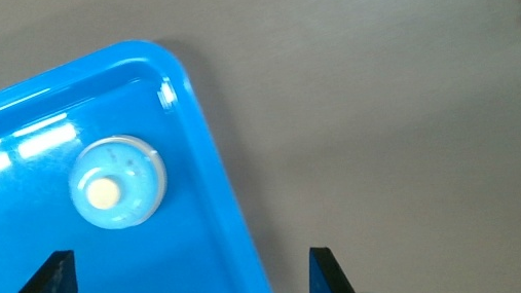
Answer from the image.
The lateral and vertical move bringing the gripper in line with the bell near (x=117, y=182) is 5 cm left and 0 cm up.
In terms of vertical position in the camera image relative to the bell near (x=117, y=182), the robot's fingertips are further down.
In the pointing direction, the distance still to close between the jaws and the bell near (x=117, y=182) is 9 cm.
